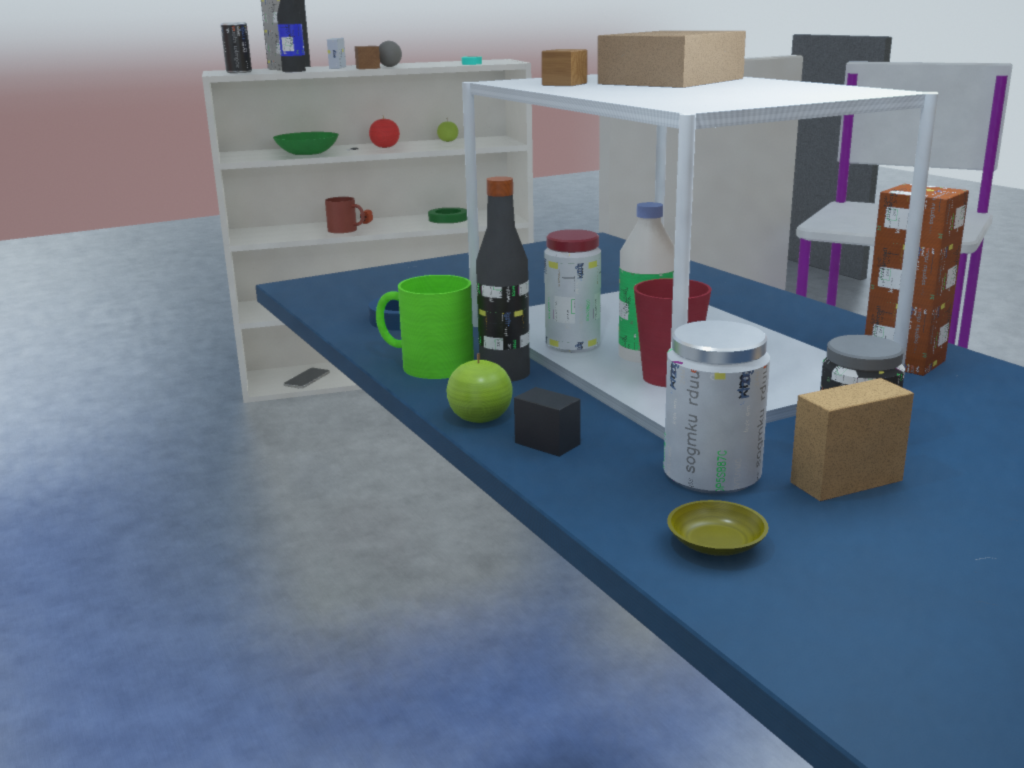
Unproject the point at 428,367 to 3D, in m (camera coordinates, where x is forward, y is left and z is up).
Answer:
(1.187, 0.098, 0.019)

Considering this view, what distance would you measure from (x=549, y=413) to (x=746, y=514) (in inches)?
8.81

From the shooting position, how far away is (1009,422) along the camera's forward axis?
1.03 metres

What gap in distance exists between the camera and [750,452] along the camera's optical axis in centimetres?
89.0

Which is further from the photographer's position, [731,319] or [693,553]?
[731,319]

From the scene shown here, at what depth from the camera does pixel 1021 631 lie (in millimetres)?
700

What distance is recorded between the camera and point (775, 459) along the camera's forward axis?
966 mm

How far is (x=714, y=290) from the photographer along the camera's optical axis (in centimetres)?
151.7

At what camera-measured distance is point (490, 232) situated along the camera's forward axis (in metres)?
1.13

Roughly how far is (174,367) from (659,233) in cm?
229.8

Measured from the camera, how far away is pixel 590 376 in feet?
3.77

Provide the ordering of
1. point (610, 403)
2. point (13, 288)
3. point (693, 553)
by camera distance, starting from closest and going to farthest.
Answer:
point (693, 553) → point (610, 403) → point (13, 288)

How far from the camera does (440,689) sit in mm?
1627

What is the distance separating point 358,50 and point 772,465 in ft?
6.56

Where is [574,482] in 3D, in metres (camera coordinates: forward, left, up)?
(0.930, -0.058, -0.091)

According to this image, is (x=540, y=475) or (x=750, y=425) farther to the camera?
(x=540, y=475)

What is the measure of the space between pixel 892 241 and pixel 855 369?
0.26m
